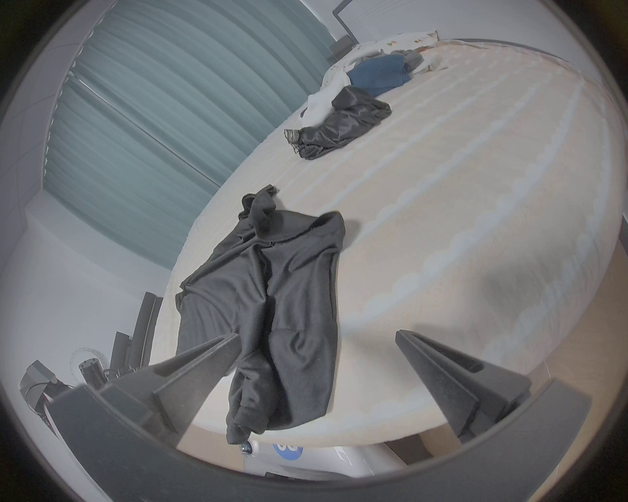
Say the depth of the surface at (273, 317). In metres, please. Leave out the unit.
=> 0.193
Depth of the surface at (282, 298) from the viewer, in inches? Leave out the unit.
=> 7.8
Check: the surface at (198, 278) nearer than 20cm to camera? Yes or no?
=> no
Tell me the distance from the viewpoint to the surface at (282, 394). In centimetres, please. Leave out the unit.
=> 13.1
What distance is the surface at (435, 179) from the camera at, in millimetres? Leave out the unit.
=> 146
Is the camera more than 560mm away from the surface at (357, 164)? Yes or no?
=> no
